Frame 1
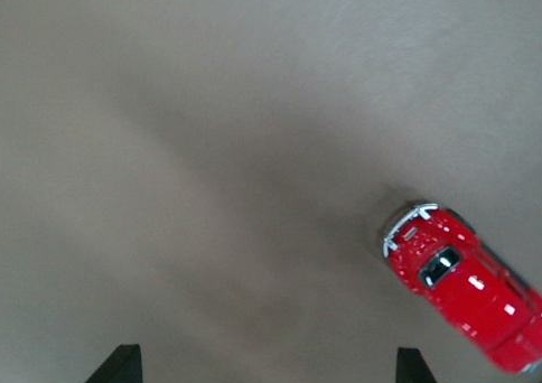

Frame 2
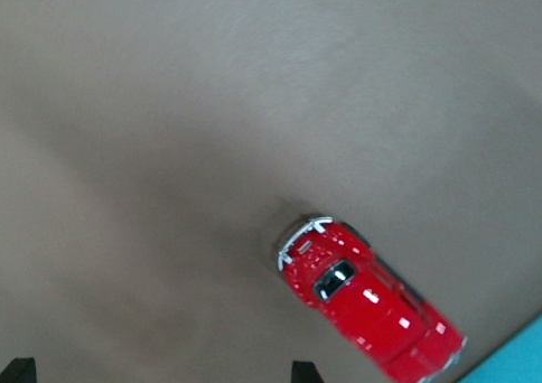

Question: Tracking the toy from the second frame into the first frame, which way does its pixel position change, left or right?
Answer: right

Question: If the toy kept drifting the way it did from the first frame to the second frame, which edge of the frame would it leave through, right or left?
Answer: left

